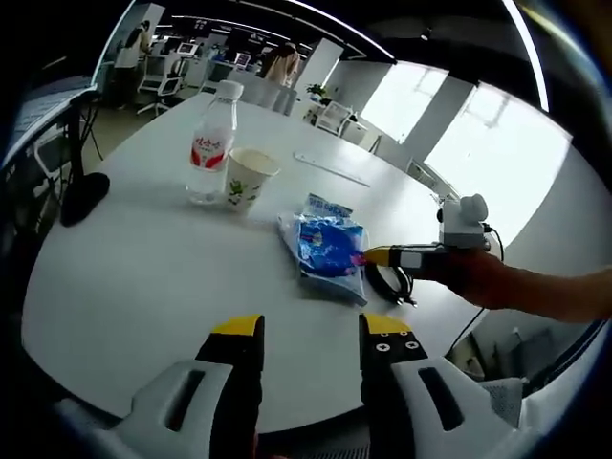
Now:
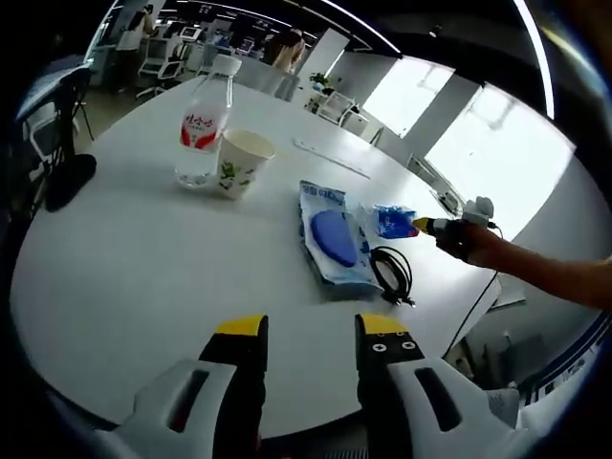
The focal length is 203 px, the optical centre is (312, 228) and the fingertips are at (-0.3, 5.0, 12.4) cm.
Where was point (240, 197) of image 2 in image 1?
[247, 211]
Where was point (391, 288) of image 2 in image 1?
[392, 289]
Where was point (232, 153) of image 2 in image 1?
[240, 171]
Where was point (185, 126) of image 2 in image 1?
[195, 148]
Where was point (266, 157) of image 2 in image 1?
[271, 174]
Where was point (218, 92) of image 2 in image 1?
[224, 115]
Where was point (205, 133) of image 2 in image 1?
[213, 154]
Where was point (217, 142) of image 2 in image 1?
[225, 162]
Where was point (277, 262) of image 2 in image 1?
[283, 271]
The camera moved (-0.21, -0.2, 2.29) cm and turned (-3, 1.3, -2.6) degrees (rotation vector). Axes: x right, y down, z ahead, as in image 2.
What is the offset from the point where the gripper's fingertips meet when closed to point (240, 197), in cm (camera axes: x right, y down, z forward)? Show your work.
Match in image 1: (247, 211)
Lens distortion: small
With the camera's turn undone = (247, 211) rotated by (3, -1.3, 2.6) degrees = (243, 197)
Disparity in x = 243 - 240 = 3 px, too small to triangulate
Depth by eye ≈ 26.6 cm
Right of the camera ≈ -9.9 cm
Down from the camera ≈ -4.3 cm
From the fingertips = (right, down, depth) - fingertips = (-9.9, -4.3, 26.6) - (-0.3, 5.0, 12.4) = (-9.6, -9.3, 14.2) cm
Would the fingertips close on that exact spot? no
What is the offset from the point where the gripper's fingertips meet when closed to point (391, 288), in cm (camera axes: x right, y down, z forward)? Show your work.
Match in image 1: (392, 289)
Lens distortion: small
With the camera's turn undone = (392, 289) rotated by (3, -1.3, 2.6) degrees = (383, 280)
Disparity in x = 383 - 391 = -8 px, too small to triangulate
Depth by eye ≈ 28.8 cm
Right of the camera ≈ 12.4 cm
Down from the camera ≈ 9.3 cm
From the fingertips = (right, down, depth) - fingertips = (12.4, 9.3, 28.8) - (-0.3, 5.0, 12.4) = (12.7, 4.3, 16.4) cm
Would the fingertips close on that exact spot? no
